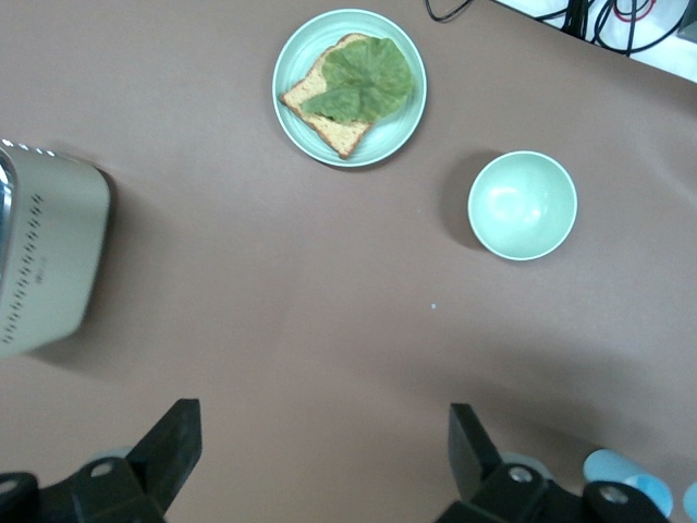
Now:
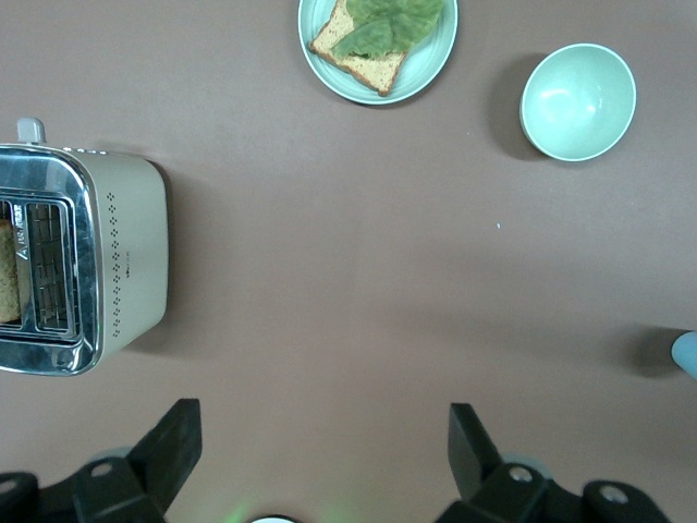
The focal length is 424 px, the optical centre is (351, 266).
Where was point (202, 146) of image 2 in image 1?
[157, 168]
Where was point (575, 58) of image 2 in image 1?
[527, 163]
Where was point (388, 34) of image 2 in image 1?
[356, 103]
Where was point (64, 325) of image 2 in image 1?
out of view
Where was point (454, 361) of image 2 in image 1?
[366, 434]
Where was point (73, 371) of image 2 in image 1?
out of view
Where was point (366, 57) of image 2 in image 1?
[332, 119]
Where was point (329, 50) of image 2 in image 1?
[298, 105]
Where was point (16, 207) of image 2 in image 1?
out of view
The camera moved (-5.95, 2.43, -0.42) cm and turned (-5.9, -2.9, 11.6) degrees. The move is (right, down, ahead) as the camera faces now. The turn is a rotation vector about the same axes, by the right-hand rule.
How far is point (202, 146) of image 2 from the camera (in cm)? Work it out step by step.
In image 1: (157, 168)
Lens distortion: small
With the camera's turn undone = (157, 168) rotated by (5.9, 2.9, -11.6) degrees = (158, 163)
Parallax in x = 158 − 202 = -44 px
Pixels from centre = 158 − 351 = -193 px
Depth = (focal length × move right − pixels from centre × move ahead) ÷ parallax = (424 × (-5.95) − (-193) × (-0.42)) ÷ (-44) = (-2522.8 − 81.06) ÷ (-44) = -2603.86 ÷ (-44) = 59.2 cm
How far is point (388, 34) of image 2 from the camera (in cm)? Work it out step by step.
In image 1: (356, 103)
Lens distortion: small
With the camera's turn undone = (356, 103) rotated by (5.9, 2.9, -11.6) degrees = (339, 51)
Parallax in x = 339 − 388 = -49 px
Pixels from centre = 339 − 351 = -12 px
Depth = (focal length × move right − pixels from centre × move ahead) ÷ parallax = (424 × (-5.95) − (-12) × (-0.42)) ÷ (-49) = (-2522.8 − 5.04) ÷ (-49) = -2527.84 ÷ (-49) = 51.6 cm
